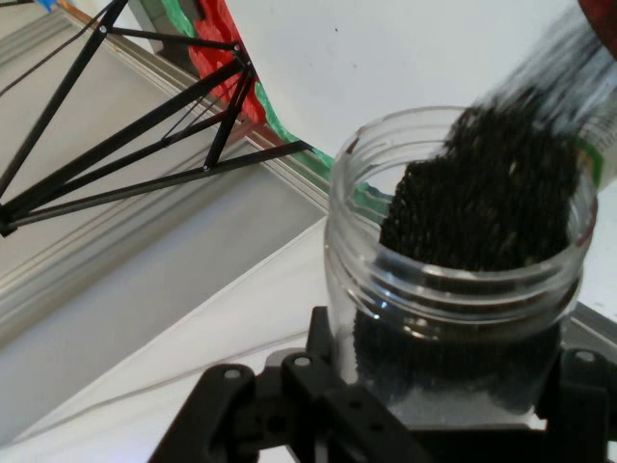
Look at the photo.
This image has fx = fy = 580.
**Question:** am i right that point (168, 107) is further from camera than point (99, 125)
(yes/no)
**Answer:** no

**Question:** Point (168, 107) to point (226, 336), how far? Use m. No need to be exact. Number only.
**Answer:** 0.36

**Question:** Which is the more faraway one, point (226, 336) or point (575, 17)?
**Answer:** point (226, 336)

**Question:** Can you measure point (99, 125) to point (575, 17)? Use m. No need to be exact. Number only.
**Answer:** 1.48

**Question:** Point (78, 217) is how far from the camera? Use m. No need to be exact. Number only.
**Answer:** 1.13

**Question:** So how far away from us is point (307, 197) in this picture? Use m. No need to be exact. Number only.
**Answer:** 1.00

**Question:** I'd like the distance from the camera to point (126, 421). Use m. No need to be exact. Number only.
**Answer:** 0.81

